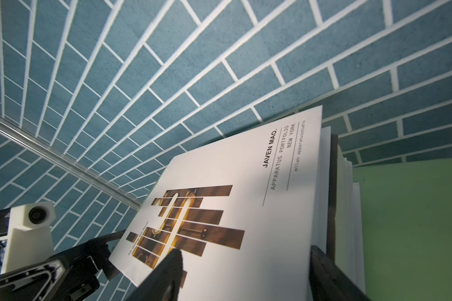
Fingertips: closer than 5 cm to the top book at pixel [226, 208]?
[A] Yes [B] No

B

